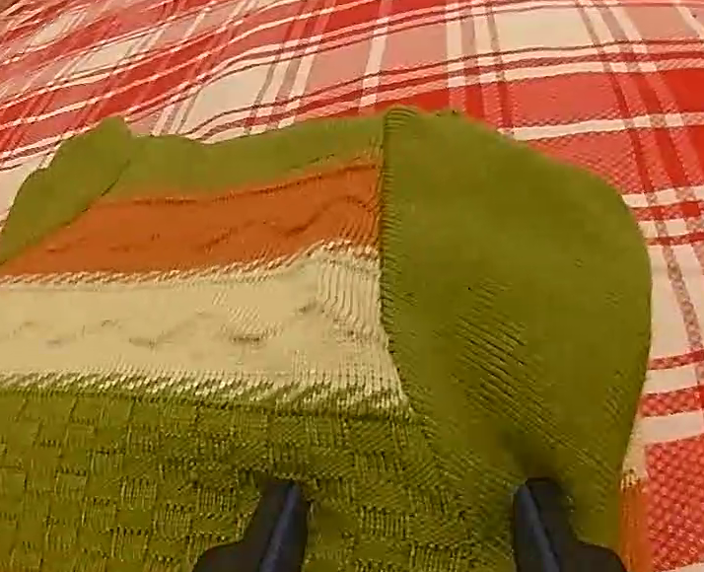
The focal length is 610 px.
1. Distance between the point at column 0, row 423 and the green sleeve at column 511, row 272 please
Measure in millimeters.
132
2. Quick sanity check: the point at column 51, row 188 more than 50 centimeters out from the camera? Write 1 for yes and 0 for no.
0
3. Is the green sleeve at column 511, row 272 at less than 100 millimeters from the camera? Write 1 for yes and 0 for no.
0
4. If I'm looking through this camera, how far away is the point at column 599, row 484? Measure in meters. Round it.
0.11
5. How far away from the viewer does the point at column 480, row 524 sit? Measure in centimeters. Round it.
11
